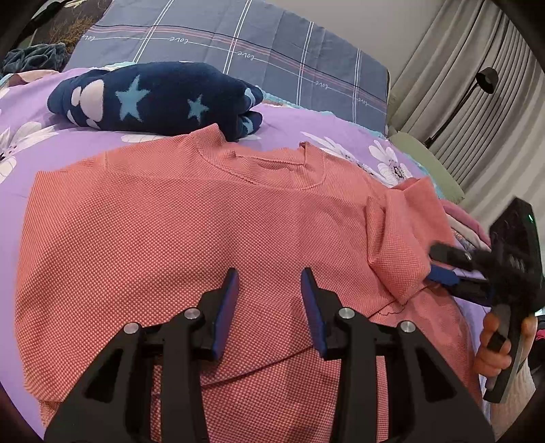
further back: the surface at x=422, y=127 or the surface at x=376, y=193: surface at x=422, y=127
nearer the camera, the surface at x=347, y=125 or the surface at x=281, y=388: surface at x=281, y=388
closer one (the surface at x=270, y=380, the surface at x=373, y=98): surface at x=270, y=380
